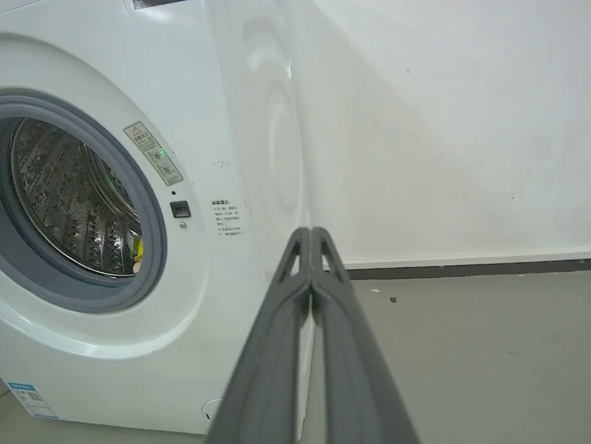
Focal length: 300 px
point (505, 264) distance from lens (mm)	858
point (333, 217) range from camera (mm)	897
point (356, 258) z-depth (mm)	939
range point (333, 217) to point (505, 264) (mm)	520
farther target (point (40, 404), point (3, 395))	point (3, 395)
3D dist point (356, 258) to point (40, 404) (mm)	832
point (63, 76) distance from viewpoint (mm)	340
